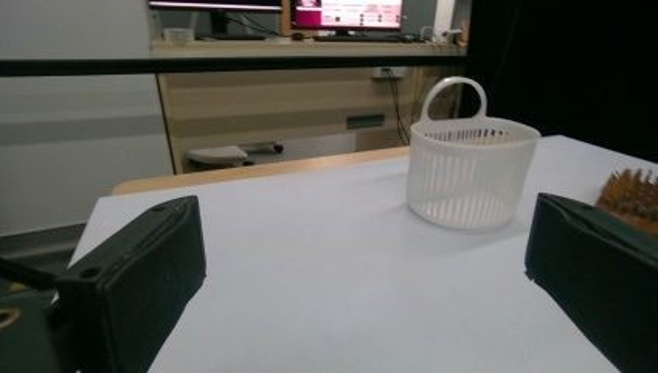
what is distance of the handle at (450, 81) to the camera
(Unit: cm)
36.6 cm

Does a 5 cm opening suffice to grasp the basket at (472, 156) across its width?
no

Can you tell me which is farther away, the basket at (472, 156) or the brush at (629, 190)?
the brush

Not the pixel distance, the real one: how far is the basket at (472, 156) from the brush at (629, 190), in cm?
22.6 cm

